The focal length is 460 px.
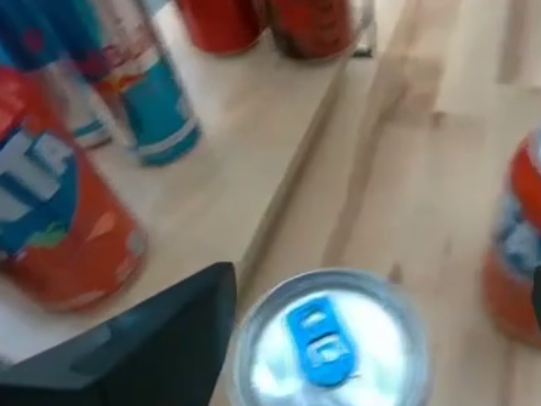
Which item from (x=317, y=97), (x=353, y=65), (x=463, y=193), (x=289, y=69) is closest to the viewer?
(x=463, y=193)

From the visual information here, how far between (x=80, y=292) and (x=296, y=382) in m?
0.151

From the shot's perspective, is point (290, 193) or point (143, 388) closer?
point (143, 388)

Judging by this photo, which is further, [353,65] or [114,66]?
[353,65]

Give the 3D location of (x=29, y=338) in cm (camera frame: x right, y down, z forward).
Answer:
(-11.9, 6.8, 25.2)

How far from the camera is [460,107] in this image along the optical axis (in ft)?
1.149

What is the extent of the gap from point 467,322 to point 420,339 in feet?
0.490

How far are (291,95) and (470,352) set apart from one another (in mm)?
205

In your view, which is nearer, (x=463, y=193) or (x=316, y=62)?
(x=463, y=193)

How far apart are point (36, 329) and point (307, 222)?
0.164 metres

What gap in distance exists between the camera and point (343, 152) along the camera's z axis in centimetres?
34.8

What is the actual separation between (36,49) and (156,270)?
14.2cm

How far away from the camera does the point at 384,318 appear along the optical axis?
0.409 ft

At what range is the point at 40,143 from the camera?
0.633 feet

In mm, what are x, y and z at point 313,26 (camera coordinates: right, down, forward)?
(30, -122, 319)

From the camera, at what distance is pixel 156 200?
29.4 centimetres

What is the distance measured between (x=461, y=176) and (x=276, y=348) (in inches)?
9.15

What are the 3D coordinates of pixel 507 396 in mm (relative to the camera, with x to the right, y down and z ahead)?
(120, 99, 218)

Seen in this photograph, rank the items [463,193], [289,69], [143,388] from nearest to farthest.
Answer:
[143,388], [463,193], [289,69]

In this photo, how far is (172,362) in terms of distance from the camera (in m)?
0.078

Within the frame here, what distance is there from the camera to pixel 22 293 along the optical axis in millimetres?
233

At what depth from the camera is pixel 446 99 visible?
0.360m

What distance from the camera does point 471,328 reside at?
0.800ft
